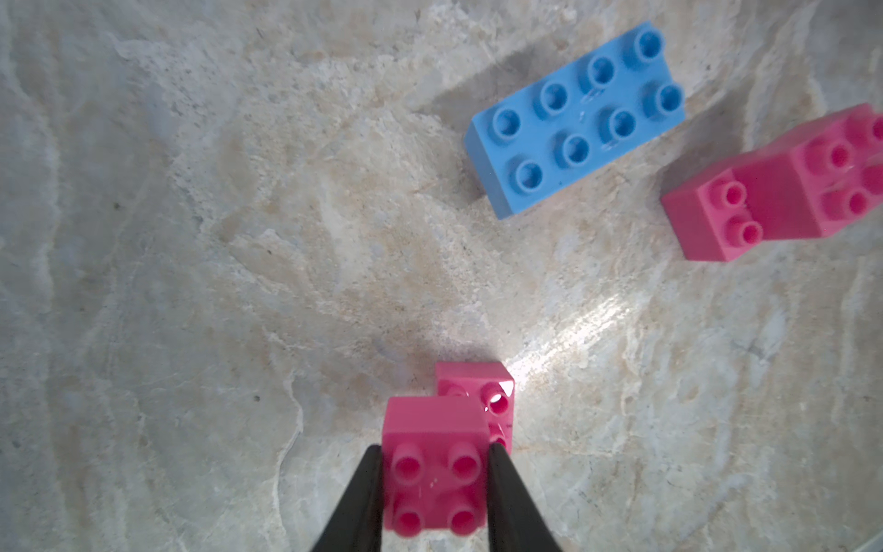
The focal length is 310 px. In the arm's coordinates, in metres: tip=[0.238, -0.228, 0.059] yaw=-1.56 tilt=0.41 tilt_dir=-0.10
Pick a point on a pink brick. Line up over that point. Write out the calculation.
Pink brick: pixel (437, 435)
Going straight down, the gripper lands at: (435, 455)
Error right in the image ≈ 0.000 m
Error up in the image ≈ 0.010 m
Image right, in the arm's axes = (cos(yaw), sin(yaw)) = (cos(-1.56), sin(-1.56)) = (0.011, -1.000)
Image up, in the arm's axes = (-sin(yaw), cos(yaw)) = (1.000, 0.011)
Move = error right × image right + error up × image up = 0.000 × (0.011, -1.000) + 0.010 × (1.000, 0.011) = (0.010, 0.000) m
Goal = tip + move = (0.238, -0.228) + (0.010, 0.000) = (0.248, -0.228) m
Distance to move = √(0.010² + 0.000²) = 0.010 m
Lined up before the move (within 0.02 m)? 0.010 < 0.02, so yes
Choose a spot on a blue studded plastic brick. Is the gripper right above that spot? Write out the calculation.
Blue studded plastic brick: pixel (608, 102)
Going straight down, the gripper lands at: (435, 455)
Error right in the image ≈ 0.056 m
Error up in the image ≈ 0.102 m
Image right, in the arm's axes = (cos(yaw), sin(yaw)) = (cos(-1.56), sin(-1.56)) = (0.011, -1.000)
Image up, in the arm's axes = (-sin(yaw), cos(yaw)) = (1.000, 0.011)
Move = error right × image right + error up × image up = 0.056 × (0.011, -1.000) + 0.102 × (1.000, 0.011) = (0.103, -0.055) m
Goal = tip + move = (0.238, -0.228) + (0.103, -0.055) = (0.341, -0.283) m
Distance to move = √(0.103² + (-0.055)²) = 0.117 m
Lined up (within 0.02 m)? 0.117 ≥ 0.02, so no
